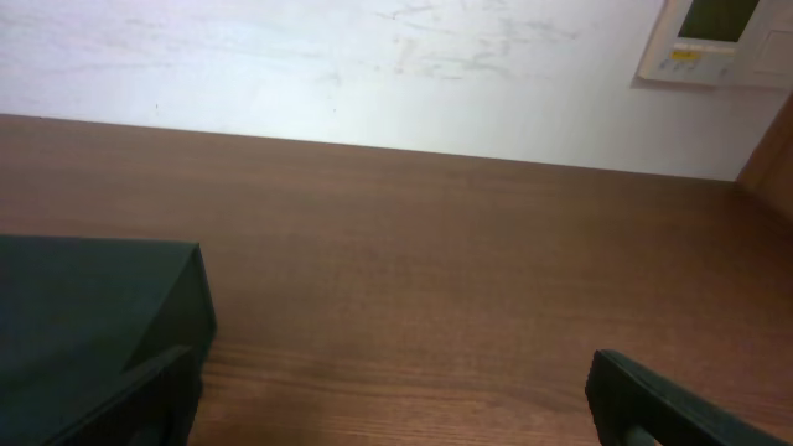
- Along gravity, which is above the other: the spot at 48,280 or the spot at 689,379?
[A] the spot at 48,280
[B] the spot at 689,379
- A
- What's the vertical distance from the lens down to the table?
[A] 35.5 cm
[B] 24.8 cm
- B
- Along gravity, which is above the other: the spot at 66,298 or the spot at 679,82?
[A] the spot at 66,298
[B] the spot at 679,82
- B
